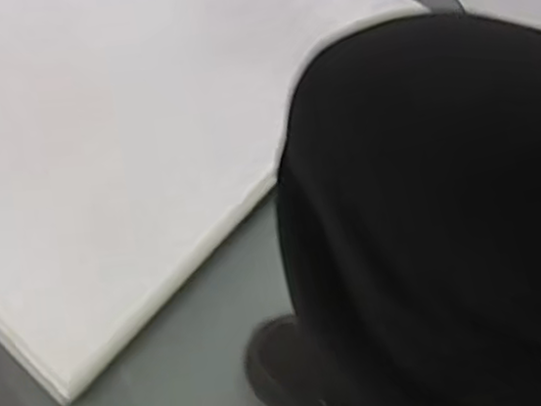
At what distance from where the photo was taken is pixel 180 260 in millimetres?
735

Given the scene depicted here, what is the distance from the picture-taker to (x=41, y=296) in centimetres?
69.2

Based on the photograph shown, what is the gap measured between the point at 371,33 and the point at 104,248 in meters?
0.449

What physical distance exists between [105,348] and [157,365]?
6.5 cm

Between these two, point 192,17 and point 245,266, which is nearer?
point 245,266

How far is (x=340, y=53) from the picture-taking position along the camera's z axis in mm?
365

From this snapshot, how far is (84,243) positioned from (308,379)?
0.830 feet

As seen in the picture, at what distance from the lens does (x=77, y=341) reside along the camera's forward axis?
684 mm

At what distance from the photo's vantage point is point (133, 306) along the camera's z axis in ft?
2.328

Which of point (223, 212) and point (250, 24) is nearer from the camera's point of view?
point (223, 212)

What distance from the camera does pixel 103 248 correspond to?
0.732m

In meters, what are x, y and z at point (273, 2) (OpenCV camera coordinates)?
(0.004, -0.241, 0.866)

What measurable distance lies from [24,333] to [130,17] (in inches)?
15.99

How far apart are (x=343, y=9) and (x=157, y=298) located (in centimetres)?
39.3

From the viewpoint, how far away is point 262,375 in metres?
0.692

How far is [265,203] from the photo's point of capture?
2.518ft

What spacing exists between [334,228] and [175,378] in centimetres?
38.6

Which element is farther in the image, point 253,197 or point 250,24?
point 250,24

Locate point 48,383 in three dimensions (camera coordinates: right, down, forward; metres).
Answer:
(-0.202, 0.163, 0.670)

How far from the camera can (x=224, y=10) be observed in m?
0.869

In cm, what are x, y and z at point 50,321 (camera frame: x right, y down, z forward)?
(-20.6, 11.1, 68.3)
